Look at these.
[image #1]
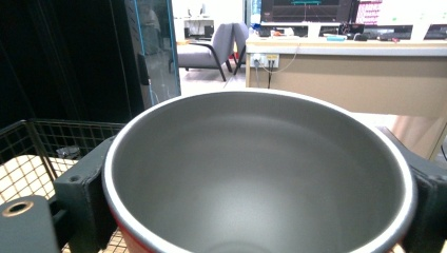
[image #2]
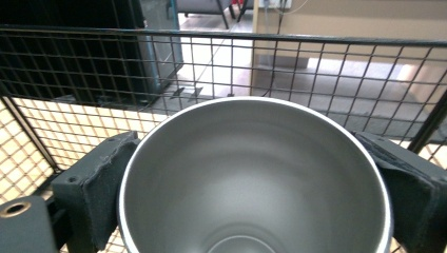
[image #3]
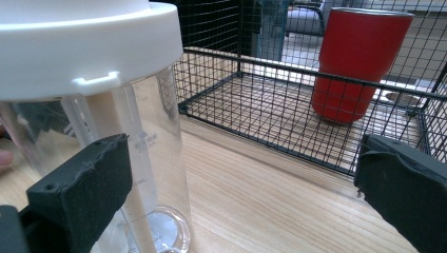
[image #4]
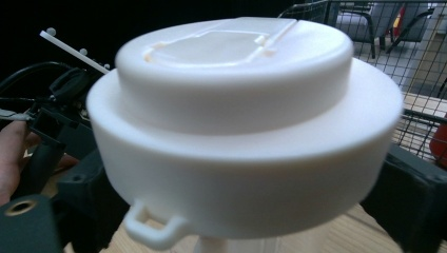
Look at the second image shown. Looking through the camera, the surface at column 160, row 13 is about 1.5 m away.
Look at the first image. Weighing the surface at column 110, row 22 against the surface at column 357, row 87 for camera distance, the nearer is the surface at column 110, row 22.
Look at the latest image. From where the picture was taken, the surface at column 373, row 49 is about 2.9 m away.
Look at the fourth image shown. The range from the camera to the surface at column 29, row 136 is 0.2 m.
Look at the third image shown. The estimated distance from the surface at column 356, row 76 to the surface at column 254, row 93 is 0.2 m.
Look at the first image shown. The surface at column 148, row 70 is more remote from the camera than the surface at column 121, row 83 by 0.2 m.
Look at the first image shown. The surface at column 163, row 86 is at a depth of 1.7 m.
